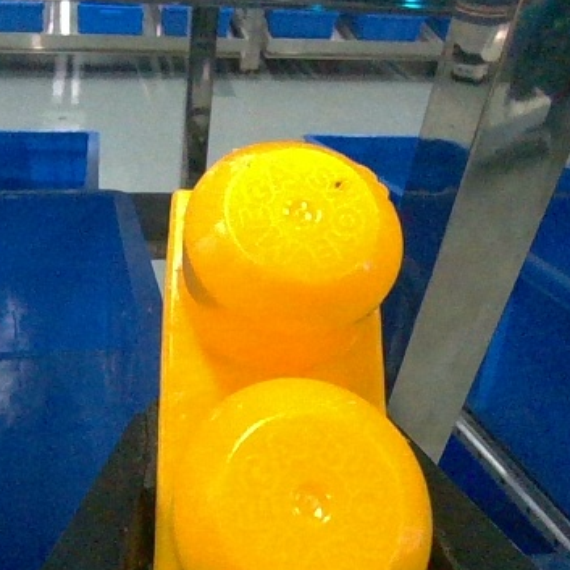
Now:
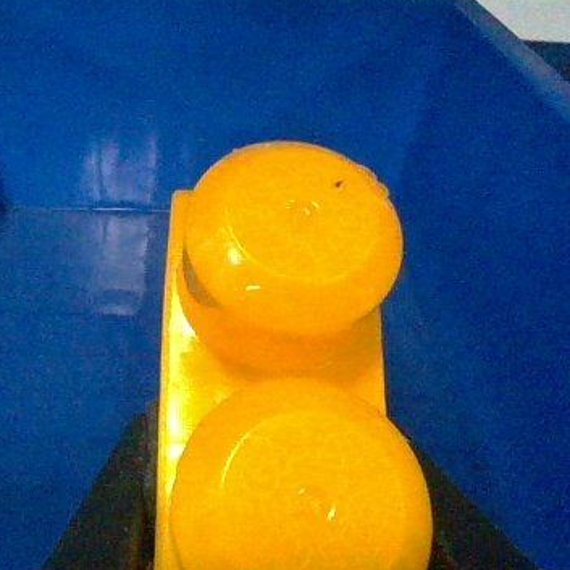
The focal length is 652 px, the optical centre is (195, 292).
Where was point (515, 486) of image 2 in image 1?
hidden
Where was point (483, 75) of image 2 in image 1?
[119, 245]
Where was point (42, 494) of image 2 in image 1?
out of view
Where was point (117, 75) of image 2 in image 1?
out of view
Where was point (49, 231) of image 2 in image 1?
out of view
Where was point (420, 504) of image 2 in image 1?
on the gripper
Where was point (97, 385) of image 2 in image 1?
out of view
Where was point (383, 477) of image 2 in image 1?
on the gripper
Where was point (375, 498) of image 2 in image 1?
on the gripper
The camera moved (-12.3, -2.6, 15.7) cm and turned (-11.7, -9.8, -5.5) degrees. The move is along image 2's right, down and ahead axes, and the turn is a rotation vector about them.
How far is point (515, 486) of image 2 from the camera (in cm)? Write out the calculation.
In image 1: hidden, so can't triangulate
Estimated depth ≈ 30.5 cm
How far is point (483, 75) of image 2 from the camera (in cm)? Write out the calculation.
In image 1: (119, 245)
Lens distortion: small
Without the rotation = (119, 245) rotated by (11.7, 9.8, 5.5) degrees = (242, 106)
Parallax in x = 242 - 483 = -241 px
Pixels from centre = 242 - 195 = 47 px
Depth = (focal length · move right - pixels from centre · move ahead) / parallax = (652 · (-12.3) - 47 · 15.7) / (-241) = (-8019.6 - 737.9) / (-241) = -8757.5 / (-241) = 36.3 cm
